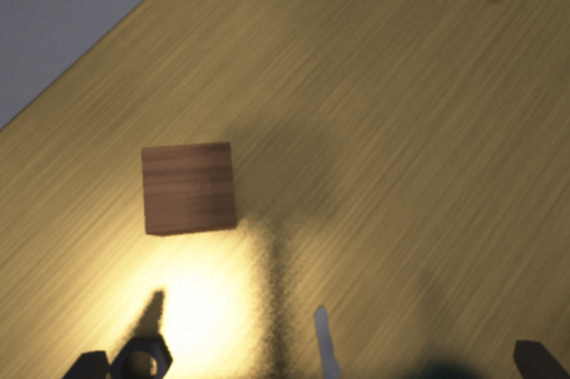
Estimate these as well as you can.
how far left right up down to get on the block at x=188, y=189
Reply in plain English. 1.6 inches to the left and 0.7 inches up should do it.
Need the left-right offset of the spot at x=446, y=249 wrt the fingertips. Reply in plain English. Close to 2.5 inches to the right.
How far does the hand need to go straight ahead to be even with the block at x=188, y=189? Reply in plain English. 2.1 inches more.
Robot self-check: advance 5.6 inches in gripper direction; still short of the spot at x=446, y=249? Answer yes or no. No.
